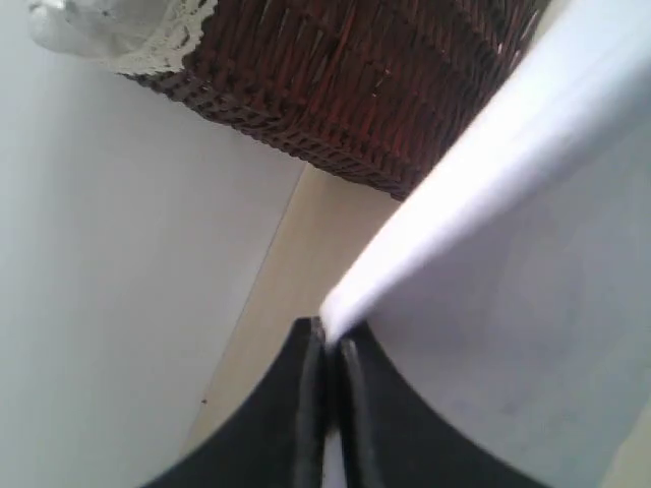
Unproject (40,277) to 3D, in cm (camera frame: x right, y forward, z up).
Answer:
(-30.9, 55.1, -6.1)

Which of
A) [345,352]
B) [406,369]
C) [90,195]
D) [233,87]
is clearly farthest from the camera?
[90,195]

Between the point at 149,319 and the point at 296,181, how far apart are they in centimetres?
26.5

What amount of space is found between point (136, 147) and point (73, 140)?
63 mm

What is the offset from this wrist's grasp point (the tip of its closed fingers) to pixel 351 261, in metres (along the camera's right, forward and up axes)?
(0.031, 0.465, -0.016)

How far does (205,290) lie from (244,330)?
82 millimetres

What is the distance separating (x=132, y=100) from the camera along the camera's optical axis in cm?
54.1

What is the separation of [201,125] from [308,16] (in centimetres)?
29.3

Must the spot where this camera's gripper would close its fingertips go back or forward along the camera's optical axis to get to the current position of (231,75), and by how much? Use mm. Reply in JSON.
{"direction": "forward", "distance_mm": 210}

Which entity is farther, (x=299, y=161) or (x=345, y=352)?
(x=299, y=161)

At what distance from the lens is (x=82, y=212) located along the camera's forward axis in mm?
552

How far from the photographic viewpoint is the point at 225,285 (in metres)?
0.69

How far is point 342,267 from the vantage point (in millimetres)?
593

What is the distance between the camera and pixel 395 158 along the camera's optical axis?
0.43 meters

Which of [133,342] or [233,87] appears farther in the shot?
[133,342]

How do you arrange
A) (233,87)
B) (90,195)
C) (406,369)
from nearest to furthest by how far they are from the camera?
(406,369) < (233,87) < (90,195)

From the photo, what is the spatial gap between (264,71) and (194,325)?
0.45 meters

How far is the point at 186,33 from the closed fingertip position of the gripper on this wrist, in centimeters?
24.1

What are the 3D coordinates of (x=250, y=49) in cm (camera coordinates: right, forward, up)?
(-4.7, 32.3, 11.0)

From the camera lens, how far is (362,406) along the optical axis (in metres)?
0.08

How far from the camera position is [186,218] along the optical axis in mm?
624

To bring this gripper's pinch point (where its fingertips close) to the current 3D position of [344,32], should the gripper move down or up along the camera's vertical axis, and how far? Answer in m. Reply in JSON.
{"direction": "up", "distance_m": 0.165}

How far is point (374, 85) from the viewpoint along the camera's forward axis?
387mm

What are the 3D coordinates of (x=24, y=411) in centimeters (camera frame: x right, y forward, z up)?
(-35.0, 59.3, -22.3)

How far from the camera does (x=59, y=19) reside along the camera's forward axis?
0.28m

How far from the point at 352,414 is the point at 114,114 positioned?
0.53m

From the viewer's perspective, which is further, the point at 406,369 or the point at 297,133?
the point at 297,133
